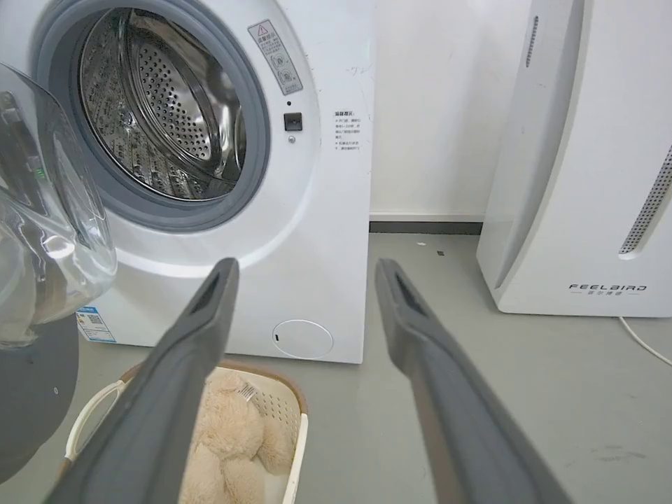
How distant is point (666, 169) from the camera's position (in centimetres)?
56.9

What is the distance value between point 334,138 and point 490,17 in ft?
1.964

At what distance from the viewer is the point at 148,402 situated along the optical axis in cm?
6.3

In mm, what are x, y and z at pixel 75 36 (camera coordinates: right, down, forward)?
(-343, -287, 407)

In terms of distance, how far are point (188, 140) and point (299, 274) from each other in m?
0.531

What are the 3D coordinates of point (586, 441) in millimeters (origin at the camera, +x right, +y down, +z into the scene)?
(406, 308, 587)

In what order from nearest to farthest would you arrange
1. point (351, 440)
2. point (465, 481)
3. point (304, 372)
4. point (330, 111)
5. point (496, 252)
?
1. point (465, 481)
2. point (330, 111)
3. point (351, 440)
4. point (304, 372)
5. point (496, 252)

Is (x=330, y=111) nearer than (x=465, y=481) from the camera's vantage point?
No

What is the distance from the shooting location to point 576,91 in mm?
522

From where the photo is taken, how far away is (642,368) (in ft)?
2.271

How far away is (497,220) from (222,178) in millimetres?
671

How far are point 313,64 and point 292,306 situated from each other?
375 mm

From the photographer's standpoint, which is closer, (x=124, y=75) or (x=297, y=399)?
(x=297, y=399)

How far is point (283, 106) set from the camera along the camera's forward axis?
417 millimetres

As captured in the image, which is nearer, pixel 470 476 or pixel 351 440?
pixel 470 476

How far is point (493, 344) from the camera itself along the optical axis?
0.750 metres

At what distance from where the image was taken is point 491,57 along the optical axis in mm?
799

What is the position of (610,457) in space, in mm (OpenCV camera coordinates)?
(429, 322, 563)

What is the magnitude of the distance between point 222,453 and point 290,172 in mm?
401

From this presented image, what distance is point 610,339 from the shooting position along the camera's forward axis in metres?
0.751

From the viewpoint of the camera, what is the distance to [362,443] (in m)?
0.583

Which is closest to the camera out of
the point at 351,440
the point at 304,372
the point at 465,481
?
the point at 465,481

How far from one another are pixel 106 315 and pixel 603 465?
90.6cm
